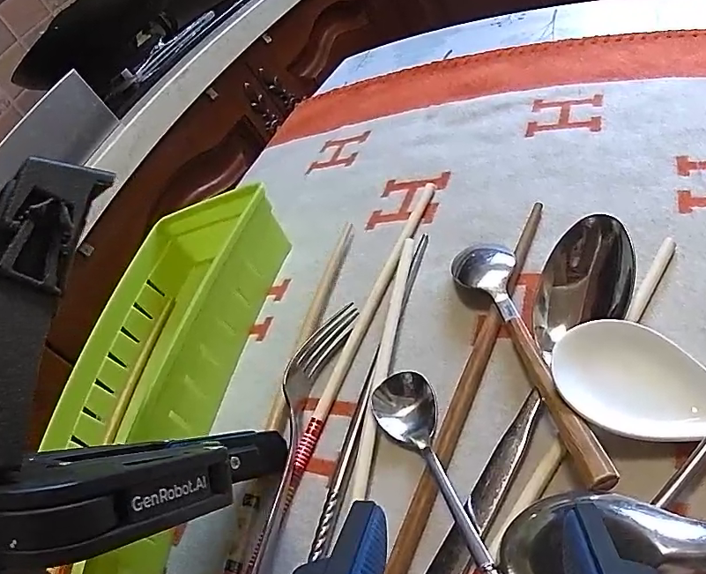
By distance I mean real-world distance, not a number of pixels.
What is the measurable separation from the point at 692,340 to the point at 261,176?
374 millimetres

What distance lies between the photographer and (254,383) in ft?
0.939

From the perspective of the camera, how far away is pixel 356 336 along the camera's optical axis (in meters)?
0.261

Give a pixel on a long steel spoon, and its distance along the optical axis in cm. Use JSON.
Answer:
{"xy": [441, 462], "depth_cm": 18.9}

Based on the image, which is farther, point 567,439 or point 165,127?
point 165,127

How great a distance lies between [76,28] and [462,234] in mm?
687

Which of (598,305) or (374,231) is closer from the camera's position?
(598,305)

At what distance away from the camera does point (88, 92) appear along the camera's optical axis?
1.711ft

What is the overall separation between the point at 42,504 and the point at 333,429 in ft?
0.485

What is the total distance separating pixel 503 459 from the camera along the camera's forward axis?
178 mm

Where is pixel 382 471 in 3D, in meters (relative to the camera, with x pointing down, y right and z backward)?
(0.073, 0.011, -0.206)

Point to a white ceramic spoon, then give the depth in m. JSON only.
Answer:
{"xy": [661, 387], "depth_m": 0.156}

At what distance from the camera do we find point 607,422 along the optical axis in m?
0.154

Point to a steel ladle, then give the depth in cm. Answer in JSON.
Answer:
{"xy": [670, 541], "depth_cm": 10.8}

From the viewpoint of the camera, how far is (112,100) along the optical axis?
612 millimetres

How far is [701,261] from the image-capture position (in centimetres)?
19.0

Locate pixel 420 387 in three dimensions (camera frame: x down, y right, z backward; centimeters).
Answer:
(4.1, 2.7, -21.5)

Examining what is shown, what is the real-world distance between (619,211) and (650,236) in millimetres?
24

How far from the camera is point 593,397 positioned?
16.1 cm

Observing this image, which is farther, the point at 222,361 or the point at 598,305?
the point at 222,361
